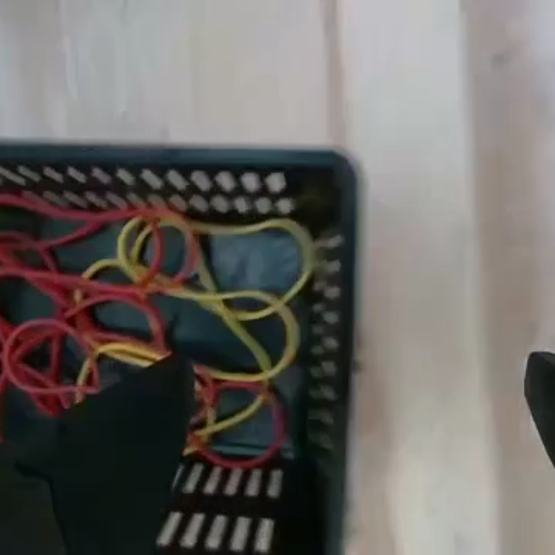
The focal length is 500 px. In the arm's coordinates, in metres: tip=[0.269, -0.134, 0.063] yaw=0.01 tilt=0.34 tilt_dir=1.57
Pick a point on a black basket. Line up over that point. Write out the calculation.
Black basket: pixel (339, 309)
Going straight down, the gripper lands at: (348, 349)
Gap right in the image ≈ -0.002 m
Gap up in the image ≈ 0.011 m
Image right, in the arm's axes = (cos(yaw), sin(yaw)) = (cos(0.01), sin(0.01)) = (1.000, 0.010)
Image up, in the arm's axes = (-sin(yaw), cos(yaw)) = (-0.010, 1.000)
Move = gap right * image right + gap up * image up = -0.002 * (1.000, 0.010) + 0.011 * (-0.010, 1.000) = (-0.002, 0.011) m
New position = tip + move = (0.269, -0.134) + (-0.002, 0.011) = (0.267, -0.123) m
Distance to move = sqrt((-0.002)^2 + 0.011^2) = 0.011 m
Lined up already (within 0.02 m)? 0.011 < 0.02, so yes
